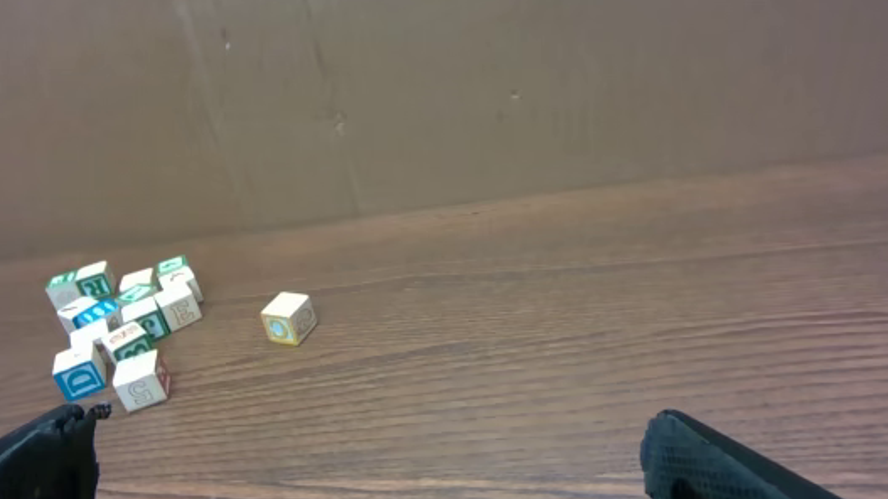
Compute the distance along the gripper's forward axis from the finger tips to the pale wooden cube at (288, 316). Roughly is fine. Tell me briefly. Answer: Around 295 millimeters to go.
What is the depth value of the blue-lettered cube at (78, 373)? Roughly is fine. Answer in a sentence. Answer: The camera is 430 millimeters from the blue-lettered cube at (78, 373).
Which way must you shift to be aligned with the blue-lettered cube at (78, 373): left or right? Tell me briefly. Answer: Looks like left.
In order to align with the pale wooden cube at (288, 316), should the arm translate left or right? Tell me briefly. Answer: Easy: left.
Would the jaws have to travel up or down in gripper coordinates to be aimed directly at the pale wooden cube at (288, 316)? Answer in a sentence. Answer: To aim directly at the pale wooden cube at (288, 316), the end effector must shift, in its own frame, down.
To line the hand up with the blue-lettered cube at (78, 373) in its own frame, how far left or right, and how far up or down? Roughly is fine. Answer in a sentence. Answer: In the gripper's frame, pointing the fingers straight at the blue-lettered cube at (78, 373) calls for a shift of 243 millimeters to the left and 207 millimeters down.
